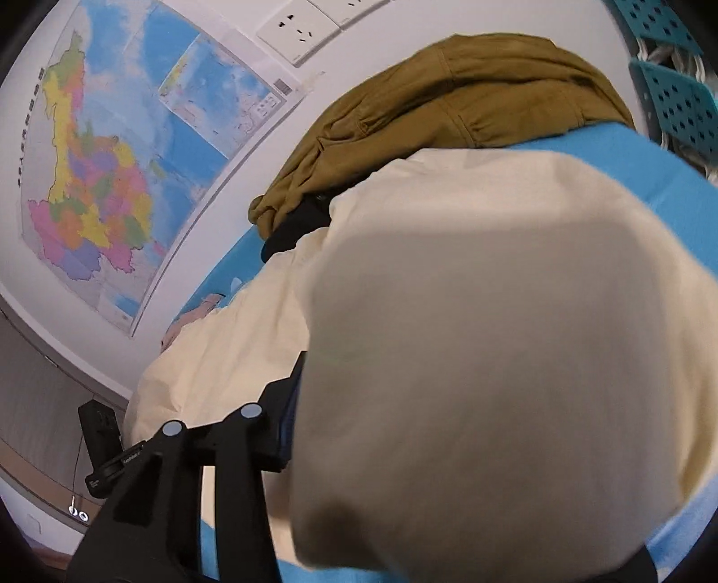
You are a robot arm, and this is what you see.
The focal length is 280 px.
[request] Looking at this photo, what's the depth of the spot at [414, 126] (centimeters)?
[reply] 21.8 cm.
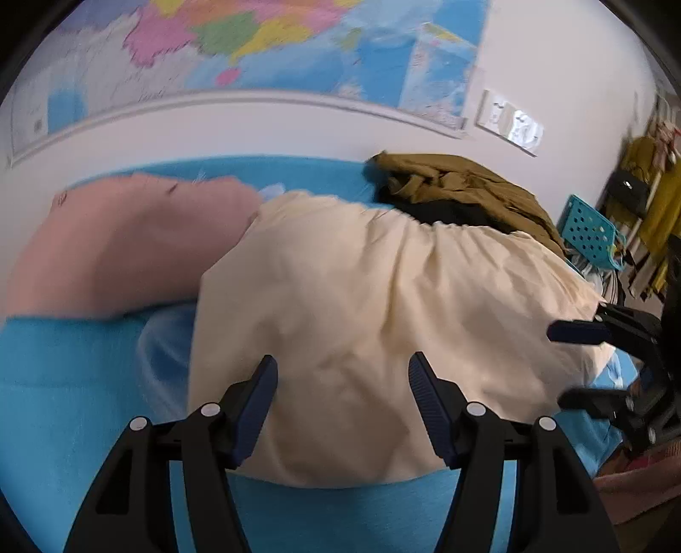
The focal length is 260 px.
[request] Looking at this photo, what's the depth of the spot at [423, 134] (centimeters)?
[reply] 38.6 cm.
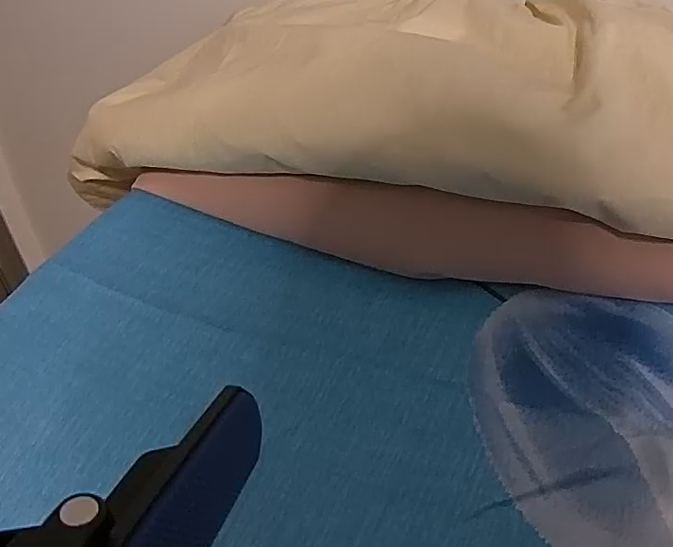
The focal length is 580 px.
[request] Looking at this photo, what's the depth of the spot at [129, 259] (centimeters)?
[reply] 28.2 cm.
